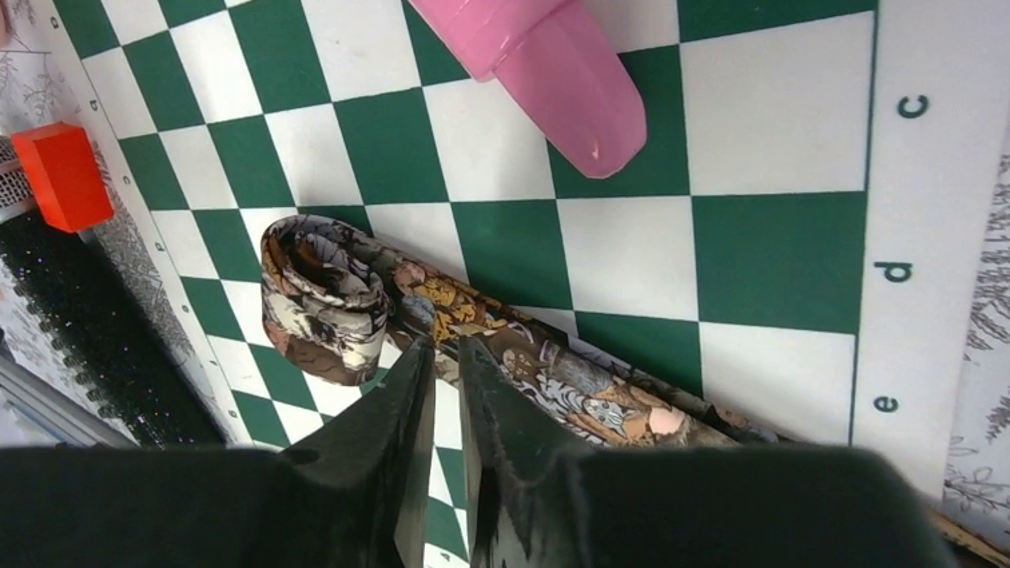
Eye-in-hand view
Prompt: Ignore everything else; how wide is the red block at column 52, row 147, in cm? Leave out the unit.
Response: 3.3

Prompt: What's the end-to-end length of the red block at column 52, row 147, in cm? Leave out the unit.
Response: 5.3

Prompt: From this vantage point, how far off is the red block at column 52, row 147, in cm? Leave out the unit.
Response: 28.3

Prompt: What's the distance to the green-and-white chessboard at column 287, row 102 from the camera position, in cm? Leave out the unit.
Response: 20.6

